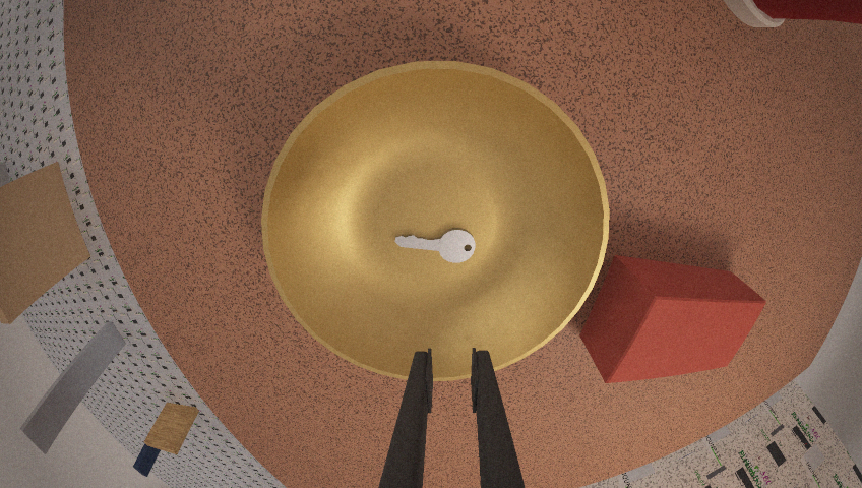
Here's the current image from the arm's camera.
The horizontal offset in the image from the tool tip to the key is 0.004 metres to the left.
The distance from the fingertips to the block is 0.133 metres.
The bowl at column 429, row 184 is at a depth of 0.158 metres.
Projected onto the approach axis, the distance from the fingertips to the surface at column 342, row 264 comes to 0.069 metres.
The side of the gripper that the bowl is on is the left.
Relative to where the jaws point in the wrist view, the key is 0.010 metres up.
From the fingertips, the distance to the surface at column 745, row 117 comes to 0.250 metres.
